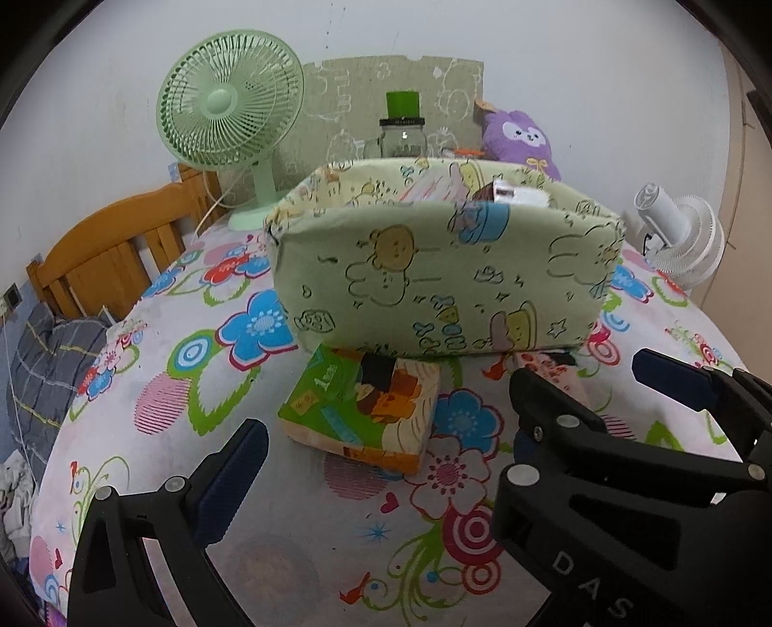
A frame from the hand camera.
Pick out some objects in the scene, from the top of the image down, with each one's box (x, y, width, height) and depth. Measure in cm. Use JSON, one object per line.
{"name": "purple plush toy", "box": [475, 100, 86, 81], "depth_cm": 40.6}
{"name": "glass jar", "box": [363, 118, 64, 40], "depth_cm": 37.5}

